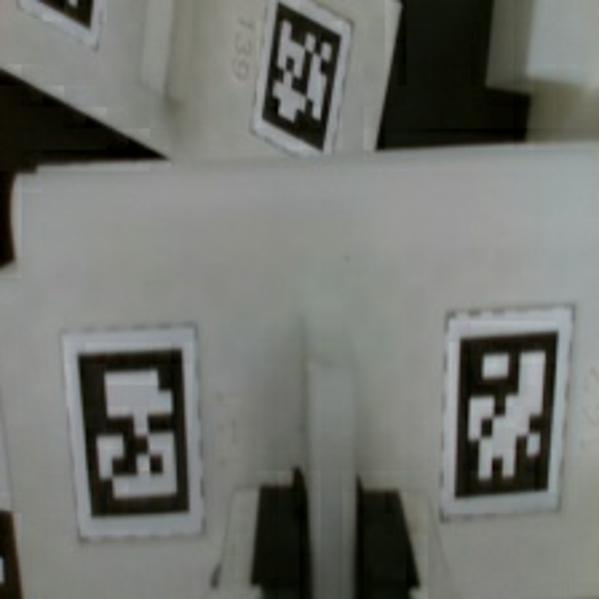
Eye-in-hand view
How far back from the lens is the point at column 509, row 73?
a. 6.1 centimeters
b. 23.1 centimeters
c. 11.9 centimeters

c.

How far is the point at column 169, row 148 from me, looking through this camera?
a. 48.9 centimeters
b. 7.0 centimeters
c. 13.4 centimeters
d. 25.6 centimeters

c.

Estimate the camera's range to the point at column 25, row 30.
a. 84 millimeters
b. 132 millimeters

b.

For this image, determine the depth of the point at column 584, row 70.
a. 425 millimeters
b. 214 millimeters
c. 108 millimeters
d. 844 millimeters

c.

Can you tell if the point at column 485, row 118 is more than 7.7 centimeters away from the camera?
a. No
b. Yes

b.

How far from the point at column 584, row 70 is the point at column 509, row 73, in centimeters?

1.8 centimeters

